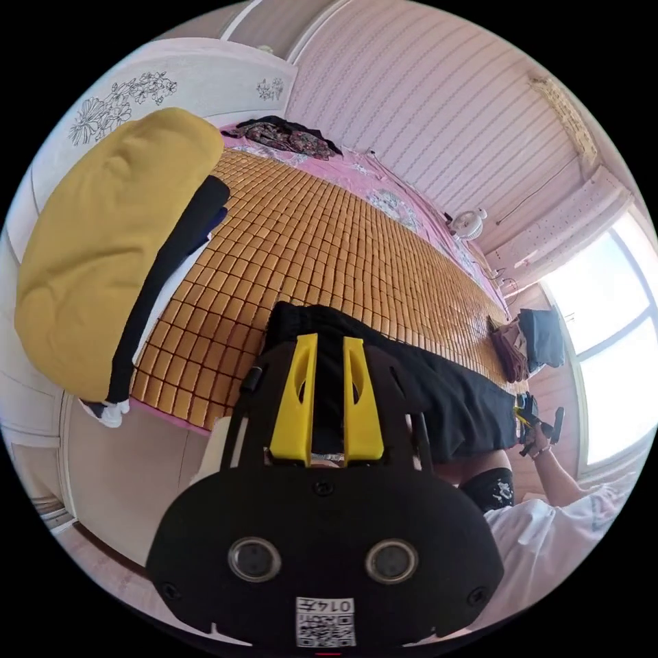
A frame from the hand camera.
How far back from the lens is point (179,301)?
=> Point (179,301) sits about 24 centimetres away.
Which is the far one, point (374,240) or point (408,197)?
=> I'd go with point (408,197).
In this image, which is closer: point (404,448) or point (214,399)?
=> Point (404,448) is in front.
